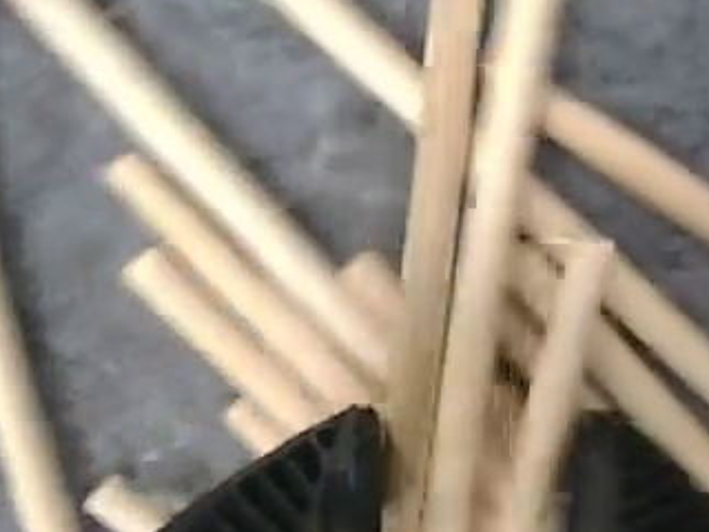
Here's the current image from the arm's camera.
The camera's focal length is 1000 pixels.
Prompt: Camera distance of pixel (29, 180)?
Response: Roughly 11.9 centimeters.

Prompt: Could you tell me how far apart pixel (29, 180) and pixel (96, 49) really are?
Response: That's roughly 1.8 centimeters.

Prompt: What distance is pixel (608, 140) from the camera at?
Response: Maybe 10.6 centimeters.

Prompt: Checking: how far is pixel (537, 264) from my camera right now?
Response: Depth: 11.3 centimeters.

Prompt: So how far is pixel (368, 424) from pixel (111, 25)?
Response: I get 5.3 centimeters.

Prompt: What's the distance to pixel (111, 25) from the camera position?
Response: Somewhere near 11.3 centimeters.

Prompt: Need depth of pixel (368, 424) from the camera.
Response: Depth: 11.7 centimeters.

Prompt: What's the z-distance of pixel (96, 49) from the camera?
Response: Somewhere near 11.2 centimeters.

